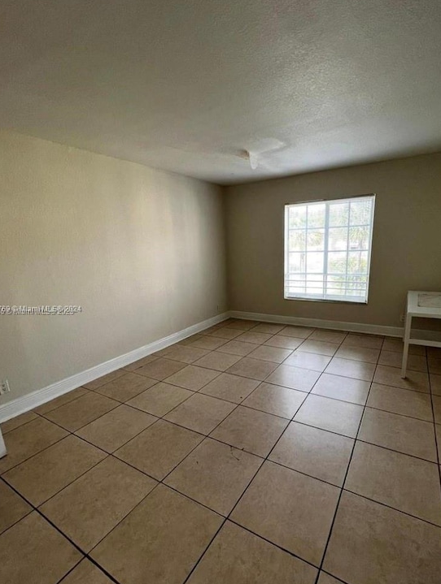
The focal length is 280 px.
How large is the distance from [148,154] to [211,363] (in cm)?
236

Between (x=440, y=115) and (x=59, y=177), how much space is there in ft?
10.6

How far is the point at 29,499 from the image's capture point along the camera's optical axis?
1.52 metres

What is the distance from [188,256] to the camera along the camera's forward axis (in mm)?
4147

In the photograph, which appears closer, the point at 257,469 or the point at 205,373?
the point at 257,469

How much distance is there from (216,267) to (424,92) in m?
3.36

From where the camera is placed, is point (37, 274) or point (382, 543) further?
point (37, 274)

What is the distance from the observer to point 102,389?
2.72 m

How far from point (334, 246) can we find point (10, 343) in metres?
3.95

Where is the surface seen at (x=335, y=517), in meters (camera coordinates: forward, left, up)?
(1.28, -0.58, -1.13)

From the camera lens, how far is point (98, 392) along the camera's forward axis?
266 centimetres

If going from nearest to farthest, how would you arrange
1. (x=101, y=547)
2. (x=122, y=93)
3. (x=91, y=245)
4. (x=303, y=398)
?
(x=101, y=547), (x=122, y=93), (x=303, y=398), (x=91, y=245)

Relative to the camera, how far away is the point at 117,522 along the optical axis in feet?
4.38

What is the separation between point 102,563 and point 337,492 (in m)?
1.19

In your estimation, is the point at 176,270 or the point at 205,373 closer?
the point at 205,373

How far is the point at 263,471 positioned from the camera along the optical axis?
5.23 ft

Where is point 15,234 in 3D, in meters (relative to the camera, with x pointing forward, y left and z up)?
(2.36, 1.67, 0.46)

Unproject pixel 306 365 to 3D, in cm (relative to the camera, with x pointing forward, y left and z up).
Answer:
(299, -96, -83)

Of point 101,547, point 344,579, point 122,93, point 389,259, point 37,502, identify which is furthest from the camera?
point 389,259

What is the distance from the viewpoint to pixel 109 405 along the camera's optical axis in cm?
242

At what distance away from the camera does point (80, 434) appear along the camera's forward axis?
2.05 metres

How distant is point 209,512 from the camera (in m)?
1.35

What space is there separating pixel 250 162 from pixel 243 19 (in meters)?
2.09
